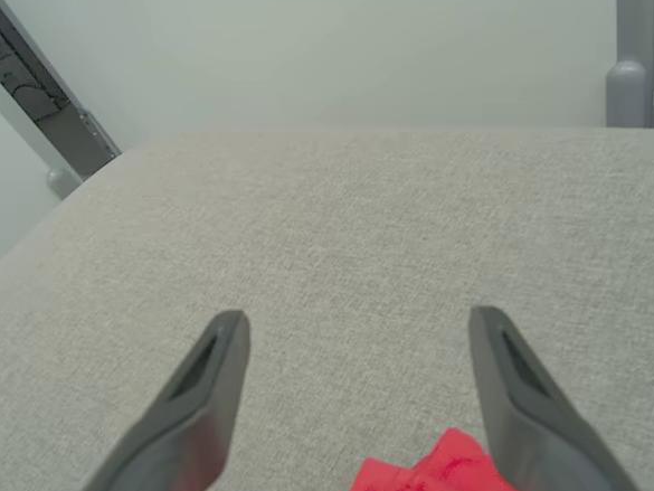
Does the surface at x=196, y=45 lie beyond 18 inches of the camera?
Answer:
Yes
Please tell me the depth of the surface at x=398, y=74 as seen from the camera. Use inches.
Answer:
28.9 inches
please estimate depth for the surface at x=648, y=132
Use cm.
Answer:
32.3 centimetres
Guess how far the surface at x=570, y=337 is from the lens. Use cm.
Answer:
22.9 centimetres
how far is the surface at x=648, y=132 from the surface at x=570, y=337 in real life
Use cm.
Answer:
16.4 centimetres
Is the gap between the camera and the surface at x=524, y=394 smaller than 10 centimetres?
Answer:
Yes
